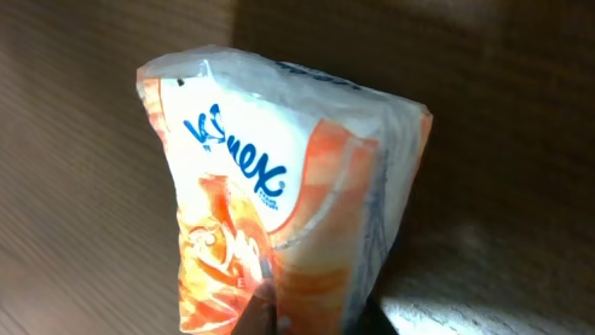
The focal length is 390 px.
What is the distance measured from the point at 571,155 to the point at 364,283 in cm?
4.3

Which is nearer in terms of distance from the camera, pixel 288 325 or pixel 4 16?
pixel 288 325

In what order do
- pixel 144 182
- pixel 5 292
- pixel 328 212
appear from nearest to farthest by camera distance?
pixel 328 212
pixel 144 182
pixel 5 292

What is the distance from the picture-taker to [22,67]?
0.150 metres

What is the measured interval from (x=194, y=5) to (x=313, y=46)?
3.6 centimetres

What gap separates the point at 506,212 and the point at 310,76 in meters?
0.047

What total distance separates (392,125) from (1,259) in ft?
0.827

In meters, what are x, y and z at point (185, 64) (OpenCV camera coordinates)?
(-0.021, -0.019, 0.074)

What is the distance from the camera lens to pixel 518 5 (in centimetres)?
6.6

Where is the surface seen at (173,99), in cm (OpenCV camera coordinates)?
(-2.4, -1.3, 7.5)

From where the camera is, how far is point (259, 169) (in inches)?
2.56

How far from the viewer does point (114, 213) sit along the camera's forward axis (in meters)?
0.148

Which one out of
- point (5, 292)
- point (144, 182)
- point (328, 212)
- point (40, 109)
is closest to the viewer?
point (328, 212)

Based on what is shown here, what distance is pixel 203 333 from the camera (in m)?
0.096

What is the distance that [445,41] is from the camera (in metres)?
0.073

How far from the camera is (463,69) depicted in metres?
0.073

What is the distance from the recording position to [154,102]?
0.078 metres

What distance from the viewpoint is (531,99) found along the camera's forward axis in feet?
0.225

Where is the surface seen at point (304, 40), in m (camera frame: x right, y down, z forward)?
(0.001, -0.028, 0.087)

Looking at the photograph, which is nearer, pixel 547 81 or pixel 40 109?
pixel 547 81

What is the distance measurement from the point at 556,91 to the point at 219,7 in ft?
0.245

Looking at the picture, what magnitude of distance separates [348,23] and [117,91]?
81mm

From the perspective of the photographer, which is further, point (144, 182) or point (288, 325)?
point (144, 182)
